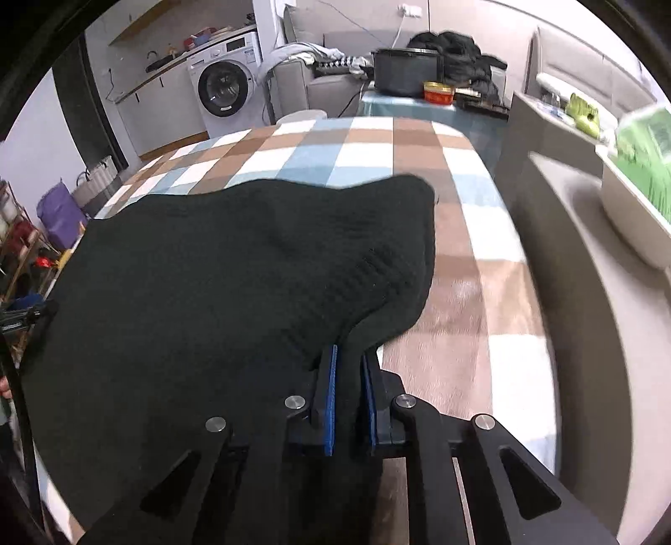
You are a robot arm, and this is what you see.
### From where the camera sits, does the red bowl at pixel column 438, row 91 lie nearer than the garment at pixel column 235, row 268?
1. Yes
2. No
2

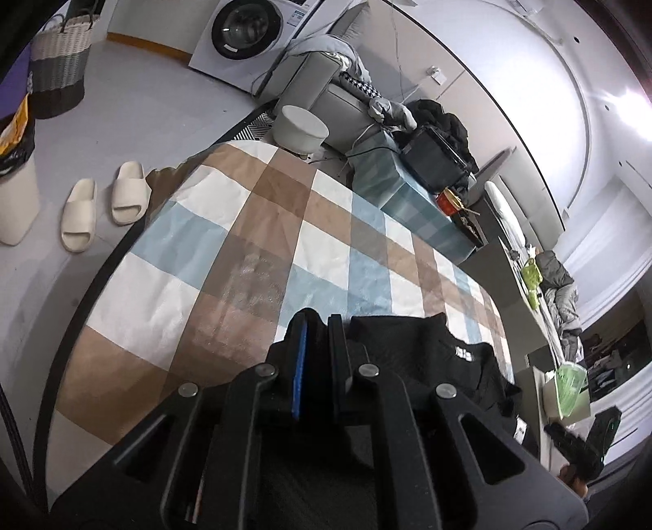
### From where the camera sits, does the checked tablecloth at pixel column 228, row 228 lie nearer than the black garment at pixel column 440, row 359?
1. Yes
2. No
1

